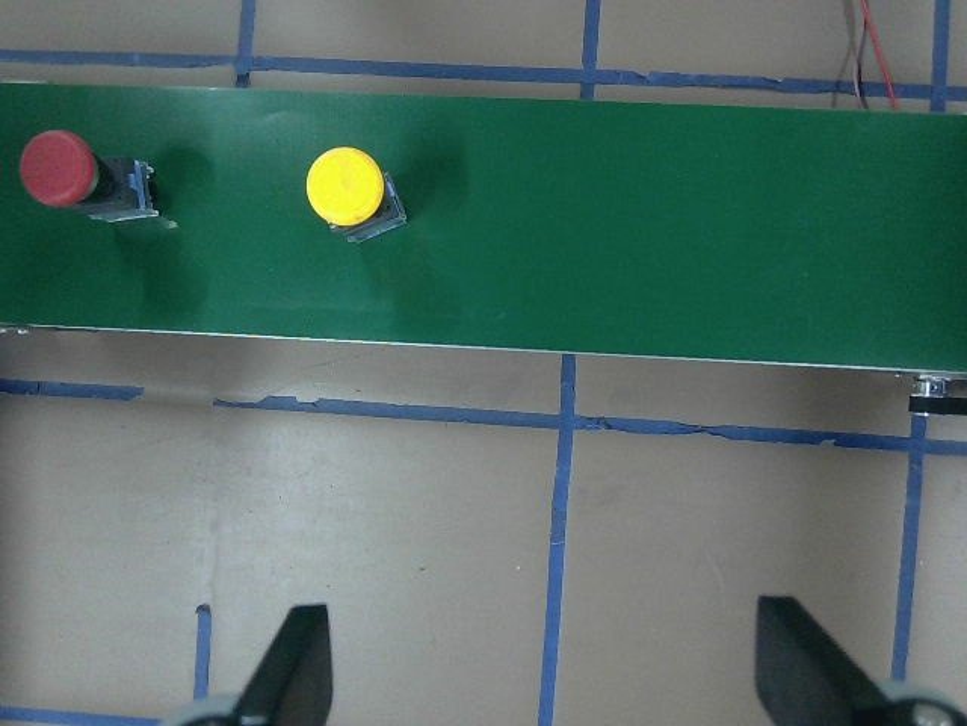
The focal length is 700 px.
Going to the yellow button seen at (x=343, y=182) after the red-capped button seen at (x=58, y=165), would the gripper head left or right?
Right.
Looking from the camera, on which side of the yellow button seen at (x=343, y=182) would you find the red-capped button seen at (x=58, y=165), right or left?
Left.
